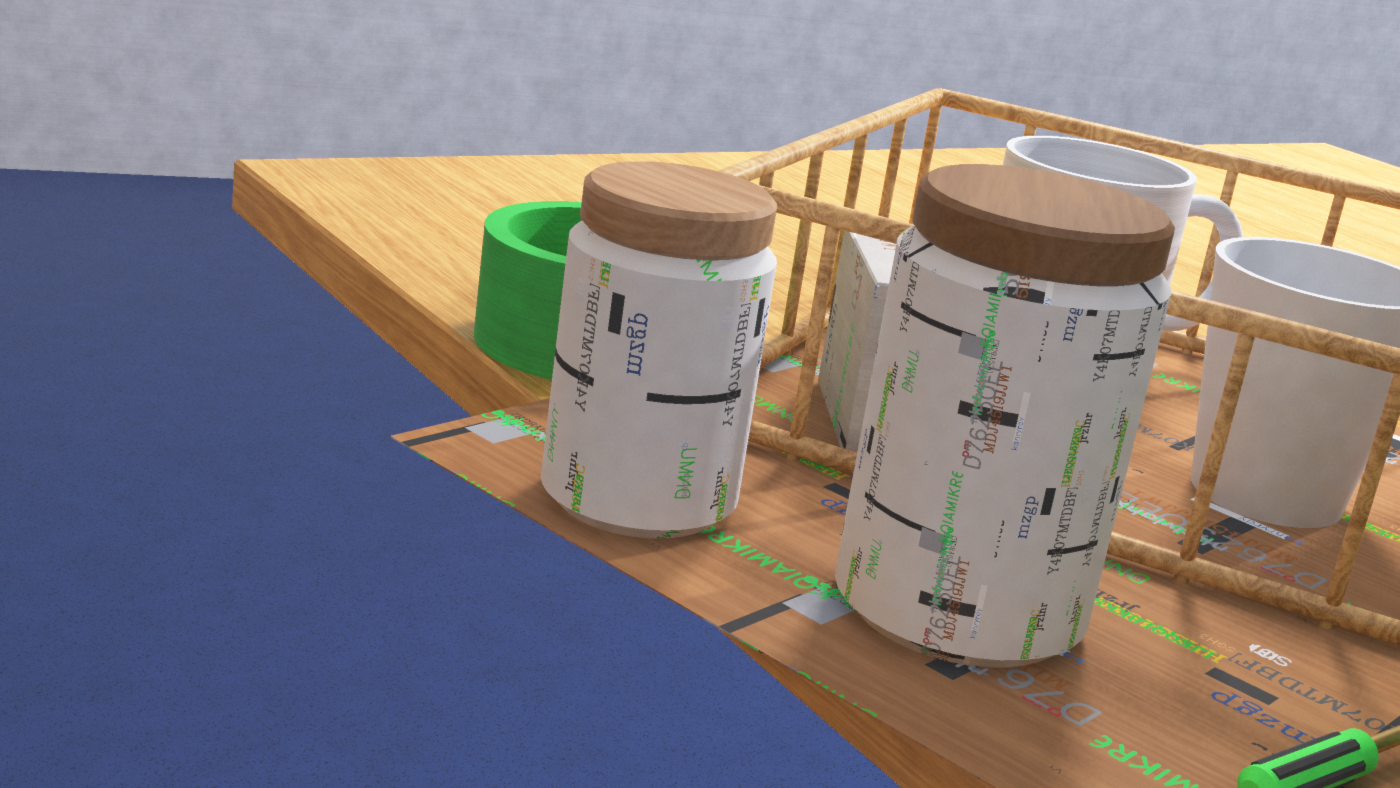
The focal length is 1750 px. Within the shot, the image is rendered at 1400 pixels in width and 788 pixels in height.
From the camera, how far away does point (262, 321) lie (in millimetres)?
3160

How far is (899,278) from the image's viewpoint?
501mm

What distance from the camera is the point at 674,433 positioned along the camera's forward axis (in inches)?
21.56

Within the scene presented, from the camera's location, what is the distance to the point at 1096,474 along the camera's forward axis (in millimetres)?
497

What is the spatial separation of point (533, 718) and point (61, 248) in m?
1.80

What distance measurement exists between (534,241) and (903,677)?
305mm

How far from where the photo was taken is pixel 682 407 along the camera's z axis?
1.787ft

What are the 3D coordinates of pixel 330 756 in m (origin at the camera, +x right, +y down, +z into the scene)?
(-0.409, 0.401, 1.934)

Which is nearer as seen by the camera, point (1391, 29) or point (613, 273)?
point (613, 273)

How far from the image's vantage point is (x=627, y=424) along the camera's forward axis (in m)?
0.55

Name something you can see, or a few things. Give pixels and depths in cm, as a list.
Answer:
- jar (1002, 412): 48.3 cm

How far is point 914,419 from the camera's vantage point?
1.633 feet

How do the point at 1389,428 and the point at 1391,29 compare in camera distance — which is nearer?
the point at 1389,428

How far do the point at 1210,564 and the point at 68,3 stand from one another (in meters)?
3.59

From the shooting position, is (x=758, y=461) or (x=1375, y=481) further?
(x=758, y=461)

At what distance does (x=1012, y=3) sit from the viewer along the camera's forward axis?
4465 mm

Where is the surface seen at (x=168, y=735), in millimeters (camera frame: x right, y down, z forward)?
(-586, 376, 1928)

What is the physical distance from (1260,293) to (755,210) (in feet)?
0.67
